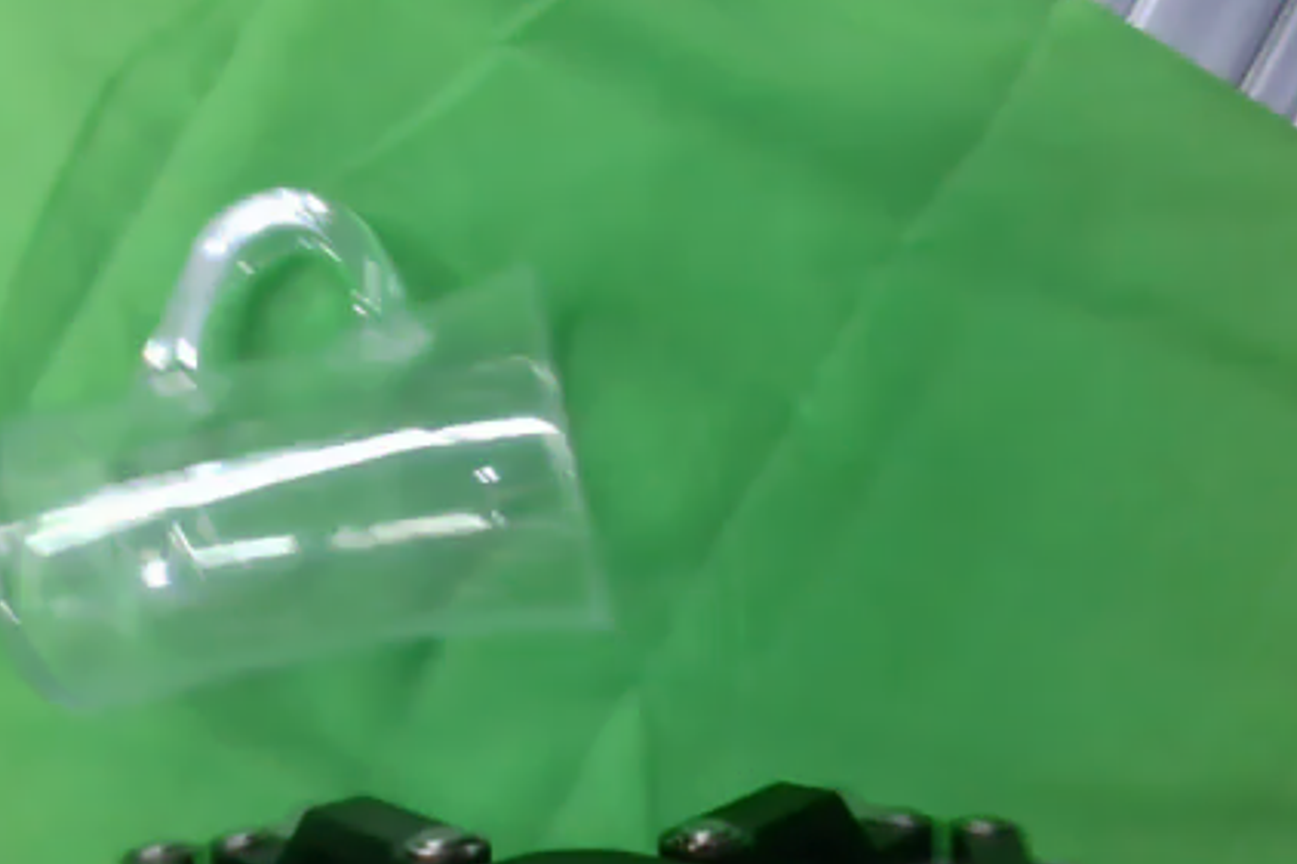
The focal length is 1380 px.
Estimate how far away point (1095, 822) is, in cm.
40.2
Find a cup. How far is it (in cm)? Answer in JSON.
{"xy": [299, 508], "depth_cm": 35.1}
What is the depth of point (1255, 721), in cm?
40.5
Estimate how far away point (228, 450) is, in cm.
35.1
